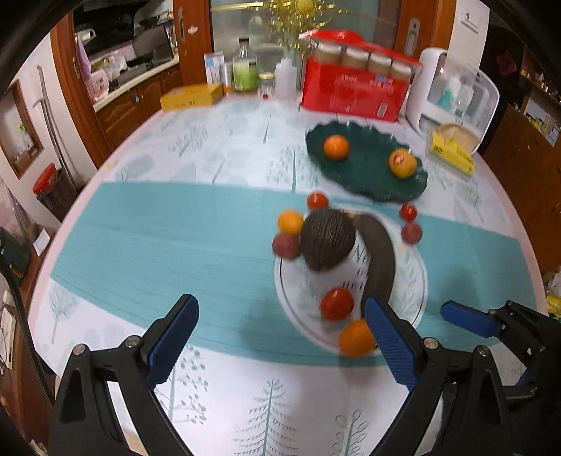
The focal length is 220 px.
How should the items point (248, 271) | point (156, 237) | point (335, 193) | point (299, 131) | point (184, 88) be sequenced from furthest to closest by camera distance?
point (184, 88) > point (299, 131) > point (335, 193) > point (156, 237) > point (248, 271)

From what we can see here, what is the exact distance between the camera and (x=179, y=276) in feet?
0.77

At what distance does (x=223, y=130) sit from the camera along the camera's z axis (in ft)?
1.38

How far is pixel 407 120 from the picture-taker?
53.3 cm

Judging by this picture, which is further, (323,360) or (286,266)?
(286,266)

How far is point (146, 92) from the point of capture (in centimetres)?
113.0

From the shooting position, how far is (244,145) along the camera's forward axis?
385 millimetres

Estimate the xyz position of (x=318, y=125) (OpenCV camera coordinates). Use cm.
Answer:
(7.8, -22.7, 38.9)

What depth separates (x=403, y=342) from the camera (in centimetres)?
6.9

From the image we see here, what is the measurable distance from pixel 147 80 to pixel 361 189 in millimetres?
1770

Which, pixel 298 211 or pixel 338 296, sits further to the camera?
pixel 298 211

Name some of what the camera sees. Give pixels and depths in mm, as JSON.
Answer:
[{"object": "yellow stickered fruit", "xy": [402, 163], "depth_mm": 312}, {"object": "yellow box", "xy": [191, 98], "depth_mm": 491}, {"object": "blackened banana", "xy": [379, 256], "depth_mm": 223}, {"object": "small orange", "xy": [356, 339], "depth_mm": 169}, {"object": "dark avocado", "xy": [328, 239], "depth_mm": 209}, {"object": "red tomato", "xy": [337, 303], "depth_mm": 197}]

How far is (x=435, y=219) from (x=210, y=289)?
0.36 m

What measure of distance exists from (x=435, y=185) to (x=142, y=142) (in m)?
0.67

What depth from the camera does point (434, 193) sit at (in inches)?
13.21

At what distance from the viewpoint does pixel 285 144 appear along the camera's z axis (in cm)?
38.9

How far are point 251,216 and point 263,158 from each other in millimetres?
135

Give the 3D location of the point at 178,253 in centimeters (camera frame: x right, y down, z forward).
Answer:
(-12.7, 1.9, 25.1)
